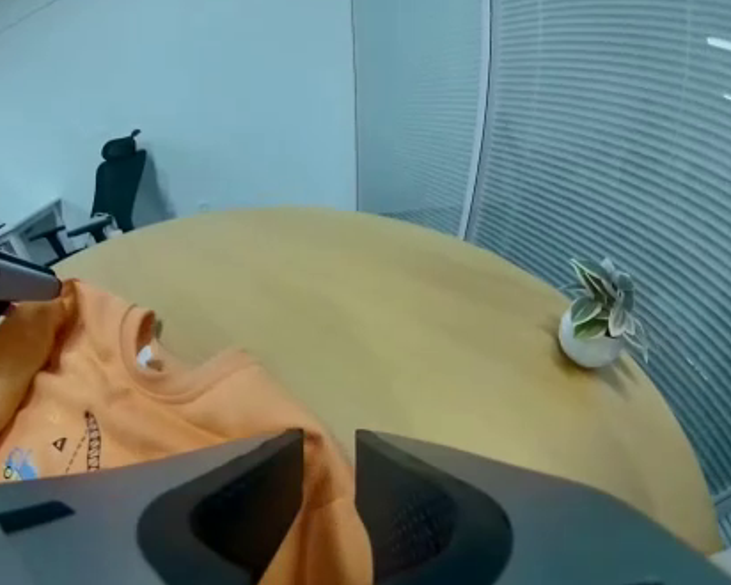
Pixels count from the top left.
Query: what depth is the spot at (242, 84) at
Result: Roughly 131.4 centimetres
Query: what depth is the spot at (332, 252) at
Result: Roughly 37.7 centimetres
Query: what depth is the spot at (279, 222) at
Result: Roughly 46.6 centimetres
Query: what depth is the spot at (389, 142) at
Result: Roughly 132.4 centimetres
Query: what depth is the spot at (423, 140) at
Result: Roughly 107.4 centimetres
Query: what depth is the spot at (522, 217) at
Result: Roughly 75.1 centimetres
